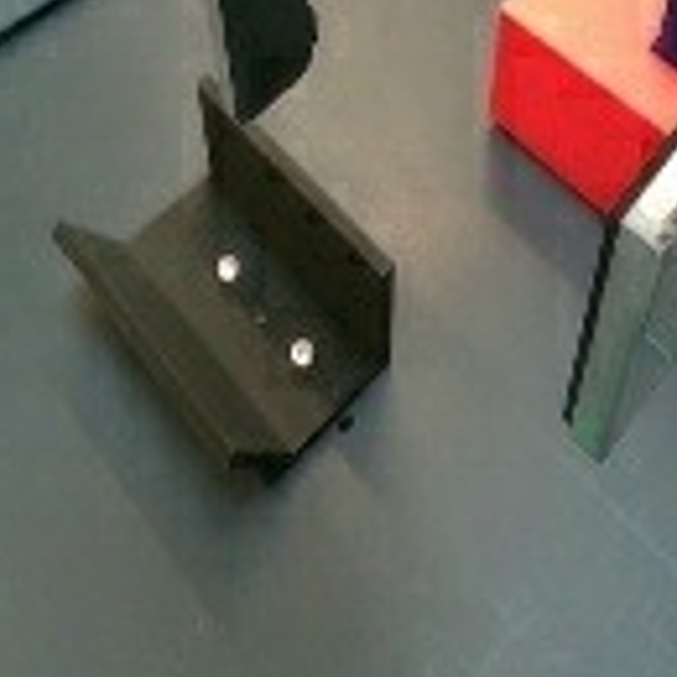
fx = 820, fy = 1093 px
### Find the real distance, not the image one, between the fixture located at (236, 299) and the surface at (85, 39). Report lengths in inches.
6.9 inches

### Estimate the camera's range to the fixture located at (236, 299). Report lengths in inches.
14.5 inches

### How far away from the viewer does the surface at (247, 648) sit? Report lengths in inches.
11.9 inches

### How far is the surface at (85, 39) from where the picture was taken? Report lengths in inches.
18.3 inches

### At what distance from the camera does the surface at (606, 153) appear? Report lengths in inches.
14.7 inches

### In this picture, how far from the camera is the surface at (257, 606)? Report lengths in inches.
12.2 inches

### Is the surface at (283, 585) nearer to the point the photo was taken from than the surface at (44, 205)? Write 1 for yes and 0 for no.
1

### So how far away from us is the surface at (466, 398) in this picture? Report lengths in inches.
13.7 inches

